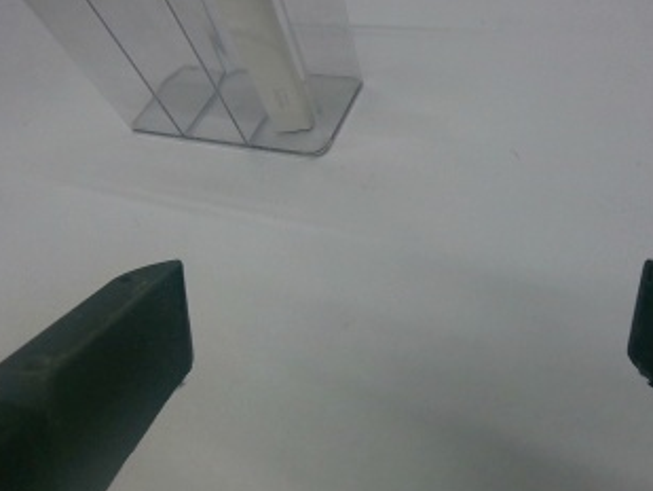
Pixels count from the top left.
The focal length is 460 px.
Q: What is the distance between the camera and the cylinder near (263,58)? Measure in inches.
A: 7.0 in
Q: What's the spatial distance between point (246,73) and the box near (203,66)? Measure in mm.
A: 20 mm
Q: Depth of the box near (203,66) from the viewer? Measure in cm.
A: 19.5 cm
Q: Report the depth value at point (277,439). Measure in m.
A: 0.153 m
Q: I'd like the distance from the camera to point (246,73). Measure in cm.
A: 18.8 cm
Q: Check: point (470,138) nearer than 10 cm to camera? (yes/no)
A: no
